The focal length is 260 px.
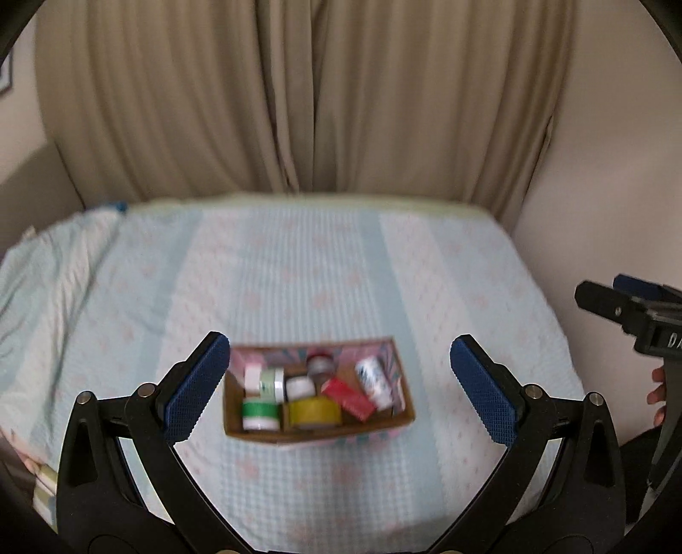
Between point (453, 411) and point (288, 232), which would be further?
point (288, 232)

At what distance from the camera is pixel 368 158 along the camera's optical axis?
80.7 cm

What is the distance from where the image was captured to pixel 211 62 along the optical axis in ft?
1.532

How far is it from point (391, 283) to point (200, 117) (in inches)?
28.59

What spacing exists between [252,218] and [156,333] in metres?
0.448

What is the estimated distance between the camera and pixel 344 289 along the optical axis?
632 millimetres

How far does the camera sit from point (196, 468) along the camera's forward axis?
0.350m

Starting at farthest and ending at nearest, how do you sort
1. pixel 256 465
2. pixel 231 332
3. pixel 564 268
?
pixel 564 268
pixel 231 332
pixel 256 465

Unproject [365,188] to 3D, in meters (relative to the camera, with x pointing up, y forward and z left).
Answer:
(0.277, 0.894, -0.089)

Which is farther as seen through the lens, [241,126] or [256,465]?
[241,126]

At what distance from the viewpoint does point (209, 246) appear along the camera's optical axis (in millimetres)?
705

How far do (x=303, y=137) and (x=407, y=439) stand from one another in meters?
0.848

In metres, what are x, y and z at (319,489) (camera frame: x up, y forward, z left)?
(-0.396, 0.347, 0.038)

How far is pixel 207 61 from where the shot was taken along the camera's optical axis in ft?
1.509

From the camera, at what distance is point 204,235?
28.86 inches

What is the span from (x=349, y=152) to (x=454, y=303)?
0.566 metres

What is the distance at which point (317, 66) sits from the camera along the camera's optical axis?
58.9 centimetres

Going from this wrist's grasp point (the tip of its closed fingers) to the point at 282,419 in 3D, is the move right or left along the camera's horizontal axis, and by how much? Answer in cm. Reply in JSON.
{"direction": "left", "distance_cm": 10.4}

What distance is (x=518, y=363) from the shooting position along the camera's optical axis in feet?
1.619

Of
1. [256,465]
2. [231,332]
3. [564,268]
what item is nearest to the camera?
[256,465]

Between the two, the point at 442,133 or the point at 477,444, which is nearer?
the point at 477,444

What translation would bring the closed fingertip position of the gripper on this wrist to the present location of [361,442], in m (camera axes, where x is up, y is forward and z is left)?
(-0.294, 0.286, -0.039)

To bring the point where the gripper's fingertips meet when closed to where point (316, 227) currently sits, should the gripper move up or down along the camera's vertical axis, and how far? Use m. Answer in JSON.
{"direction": "up", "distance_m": 0.154}

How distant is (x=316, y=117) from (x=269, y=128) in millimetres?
155

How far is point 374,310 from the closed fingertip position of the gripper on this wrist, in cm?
47.6

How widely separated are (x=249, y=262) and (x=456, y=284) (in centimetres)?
55.7

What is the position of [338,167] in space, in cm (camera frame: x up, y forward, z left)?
(34.3, 85.2, 0.8)
